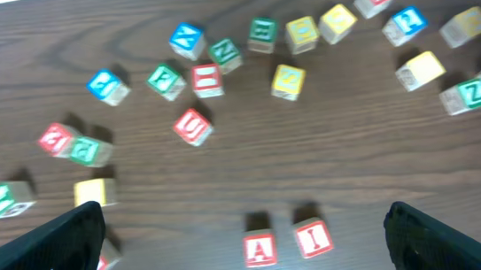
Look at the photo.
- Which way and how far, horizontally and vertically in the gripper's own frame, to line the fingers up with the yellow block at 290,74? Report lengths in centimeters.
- 5.4 cm to the right, 2.8 cm down
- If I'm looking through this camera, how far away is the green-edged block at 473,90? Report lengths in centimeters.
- 31.2 cm
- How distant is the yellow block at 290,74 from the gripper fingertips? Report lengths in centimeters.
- 25.1 cm
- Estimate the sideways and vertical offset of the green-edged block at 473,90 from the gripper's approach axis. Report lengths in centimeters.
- 25.3 cm to the right, 3.8 cm down
